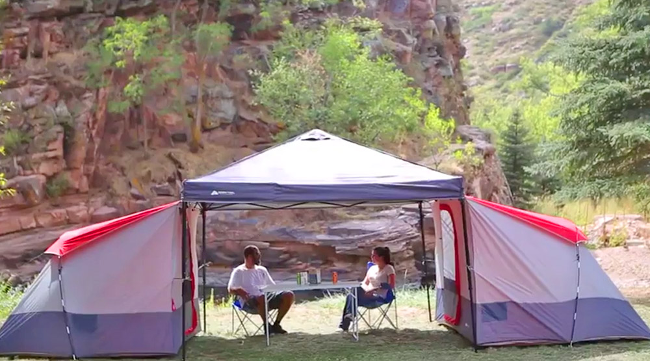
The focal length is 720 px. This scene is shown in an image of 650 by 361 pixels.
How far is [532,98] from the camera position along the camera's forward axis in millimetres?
59281

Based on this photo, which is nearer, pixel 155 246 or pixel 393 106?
pixel 155 246

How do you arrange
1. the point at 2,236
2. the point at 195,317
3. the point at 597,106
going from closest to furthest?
the point at 195,317 < the point at 597,106 < the point at 2,236

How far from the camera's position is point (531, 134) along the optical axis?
36.8m

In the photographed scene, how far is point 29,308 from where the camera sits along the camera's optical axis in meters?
6.85

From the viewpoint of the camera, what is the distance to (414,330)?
27.2ft

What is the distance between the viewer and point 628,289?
37.2 ft

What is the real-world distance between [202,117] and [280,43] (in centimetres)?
379

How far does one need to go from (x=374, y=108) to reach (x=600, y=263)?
9.78 metres

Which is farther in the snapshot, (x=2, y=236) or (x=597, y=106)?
(x=2, y=236)

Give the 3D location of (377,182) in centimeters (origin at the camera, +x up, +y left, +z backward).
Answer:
(-2, -49, -666)

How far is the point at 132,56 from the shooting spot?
24000mm

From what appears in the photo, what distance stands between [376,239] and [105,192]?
9.32 meters

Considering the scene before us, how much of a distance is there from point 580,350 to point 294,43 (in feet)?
63.2

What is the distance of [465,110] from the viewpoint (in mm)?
32375

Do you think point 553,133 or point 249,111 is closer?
point 553,133

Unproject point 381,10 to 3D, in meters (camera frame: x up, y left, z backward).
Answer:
(7.21, -2.39, -30.50)

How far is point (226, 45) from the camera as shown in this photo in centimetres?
2523

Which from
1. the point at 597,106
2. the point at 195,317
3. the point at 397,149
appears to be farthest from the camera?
the point at 397,149

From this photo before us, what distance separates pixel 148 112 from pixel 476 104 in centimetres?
4216

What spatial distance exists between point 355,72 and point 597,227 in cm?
898

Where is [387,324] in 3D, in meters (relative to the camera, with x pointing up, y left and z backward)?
(-1.76, -0.77, -8.77)

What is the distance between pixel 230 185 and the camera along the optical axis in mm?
6500
